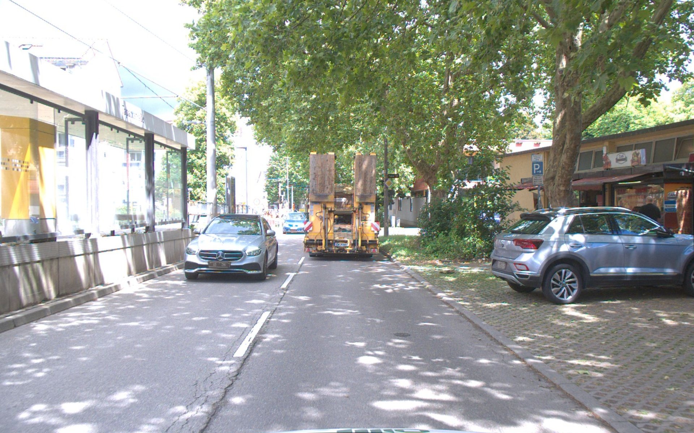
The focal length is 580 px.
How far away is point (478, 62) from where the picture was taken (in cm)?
852

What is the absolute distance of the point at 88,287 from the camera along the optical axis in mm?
10700

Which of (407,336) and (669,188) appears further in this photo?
(669,188)

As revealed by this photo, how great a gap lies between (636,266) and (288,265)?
35.7 ft

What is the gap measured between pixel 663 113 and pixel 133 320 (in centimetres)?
8071

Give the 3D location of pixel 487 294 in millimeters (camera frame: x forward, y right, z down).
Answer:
(11357, 2615, 1510)

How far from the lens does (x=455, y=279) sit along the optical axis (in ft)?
46.0

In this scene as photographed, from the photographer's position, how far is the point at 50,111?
9667 millimetres

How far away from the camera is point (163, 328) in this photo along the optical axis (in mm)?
7986

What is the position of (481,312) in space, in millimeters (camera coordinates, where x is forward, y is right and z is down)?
(9487, 2093, 1543)

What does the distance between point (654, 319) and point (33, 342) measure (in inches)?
324

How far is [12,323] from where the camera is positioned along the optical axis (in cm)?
751

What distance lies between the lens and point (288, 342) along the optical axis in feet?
23.7

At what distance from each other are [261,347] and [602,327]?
4.62m

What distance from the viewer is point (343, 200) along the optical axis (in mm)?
30396

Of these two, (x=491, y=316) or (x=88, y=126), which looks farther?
(x=88, y=126)

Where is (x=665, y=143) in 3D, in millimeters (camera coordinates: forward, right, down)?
(19821, 10619, -2273)

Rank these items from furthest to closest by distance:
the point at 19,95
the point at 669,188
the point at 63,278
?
1. the point at 669,188
2. the point at 63,278
3. the point at 19,95

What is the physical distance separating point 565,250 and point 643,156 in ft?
36.9

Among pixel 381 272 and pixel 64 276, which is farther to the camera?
pixel 381 272

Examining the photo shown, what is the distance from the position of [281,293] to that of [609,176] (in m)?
13.7

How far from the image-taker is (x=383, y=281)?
45.7 feet

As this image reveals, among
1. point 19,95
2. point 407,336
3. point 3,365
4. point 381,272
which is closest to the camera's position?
point 3,365
